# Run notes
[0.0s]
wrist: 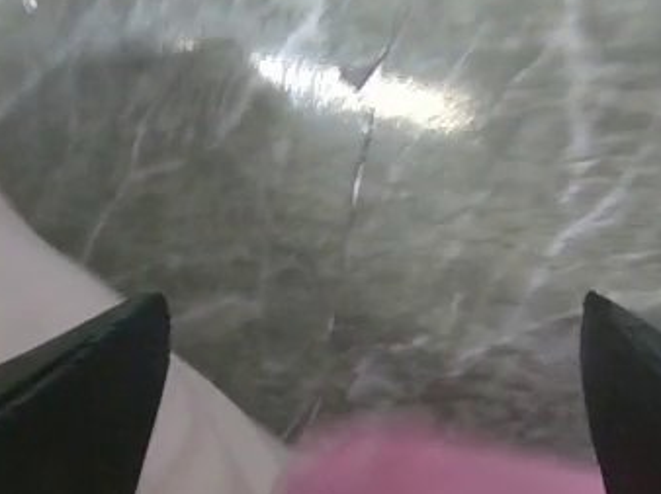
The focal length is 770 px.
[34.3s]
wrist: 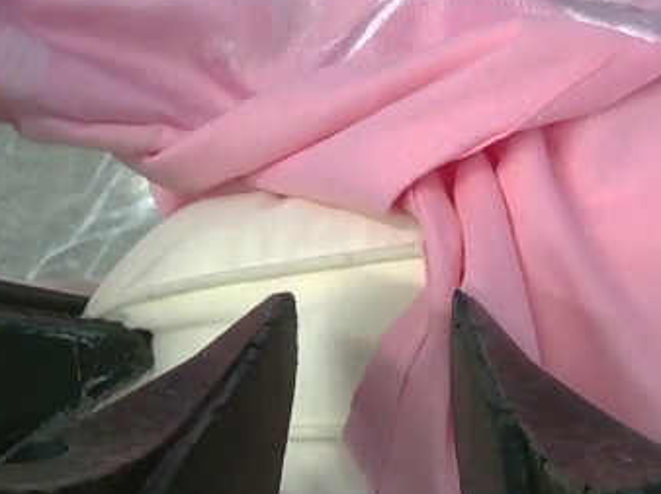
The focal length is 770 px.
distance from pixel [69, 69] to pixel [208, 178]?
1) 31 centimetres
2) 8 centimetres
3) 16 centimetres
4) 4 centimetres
4
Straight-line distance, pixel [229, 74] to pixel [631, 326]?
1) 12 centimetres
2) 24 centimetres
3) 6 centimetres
1
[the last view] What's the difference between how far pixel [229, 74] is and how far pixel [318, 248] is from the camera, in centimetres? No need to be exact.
3 centimetres
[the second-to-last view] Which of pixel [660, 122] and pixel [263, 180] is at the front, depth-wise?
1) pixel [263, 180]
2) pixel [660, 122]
2
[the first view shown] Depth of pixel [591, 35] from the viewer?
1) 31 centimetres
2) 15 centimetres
1
